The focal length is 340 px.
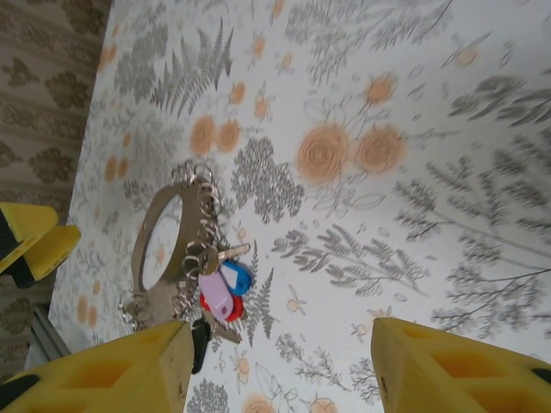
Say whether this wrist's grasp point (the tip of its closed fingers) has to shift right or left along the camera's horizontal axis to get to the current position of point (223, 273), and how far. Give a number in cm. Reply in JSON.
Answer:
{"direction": "left", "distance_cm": 4.6}

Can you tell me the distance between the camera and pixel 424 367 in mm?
63

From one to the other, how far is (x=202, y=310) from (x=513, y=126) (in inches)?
10.08

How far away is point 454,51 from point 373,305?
146 millimetres

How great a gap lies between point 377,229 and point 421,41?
11.1 centimetres

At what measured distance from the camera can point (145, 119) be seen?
0.42m

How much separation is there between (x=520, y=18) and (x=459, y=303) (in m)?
0.14

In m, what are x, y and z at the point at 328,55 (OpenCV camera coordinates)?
(0.036, -0.107, 0.237)

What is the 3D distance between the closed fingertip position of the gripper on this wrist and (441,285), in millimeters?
111

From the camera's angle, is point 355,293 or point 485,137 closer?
point 485,137

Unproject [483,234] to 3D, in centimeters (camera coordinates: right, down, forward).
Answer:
(9.8, 1.3, 15.9)

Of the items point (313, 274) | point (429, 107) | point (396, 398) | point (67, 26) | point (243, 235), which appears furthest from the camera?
point (67, 26)

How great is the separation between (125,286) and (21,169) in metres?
0.36

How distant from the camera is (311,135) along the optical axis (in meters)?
0.24

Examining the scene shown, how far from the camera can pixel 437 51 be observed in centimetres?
18.5

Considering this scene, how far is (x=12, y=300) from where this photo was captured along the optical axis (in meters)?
0.60

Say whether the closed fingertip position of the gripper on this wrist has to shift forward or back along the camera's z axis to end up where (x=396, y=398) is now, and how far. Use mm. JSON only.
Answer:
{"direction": "back", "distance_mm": 18}

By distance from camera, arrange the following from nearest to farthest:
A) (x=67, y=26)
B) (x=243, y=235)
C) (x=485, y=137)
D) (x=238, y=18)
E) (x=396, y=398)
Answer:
(x=396, y=398) < (x=485, y=137) < (x=243, y=235) < (x=238, y=18) < (x=67, y=26)

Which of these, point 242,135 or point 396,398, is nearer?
point 396,398

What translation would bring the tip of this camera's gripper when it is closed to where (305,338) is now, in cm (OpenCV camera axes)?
(1.6, 5.0, 12.5)

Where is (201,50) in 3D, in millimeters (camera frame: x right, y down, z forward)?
(-81, -165, 353)

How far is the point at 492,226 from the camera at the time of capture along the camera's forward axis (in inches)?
6.17

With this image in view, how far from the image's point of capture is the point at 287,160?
249mm

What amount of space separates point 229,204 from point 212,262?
5.1cm

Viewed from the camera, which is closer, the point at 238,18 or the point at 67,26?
the point at 238,18

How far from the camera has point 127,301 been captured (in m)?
0.39

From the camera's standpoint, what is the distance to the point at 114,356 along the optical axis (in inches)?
2.78
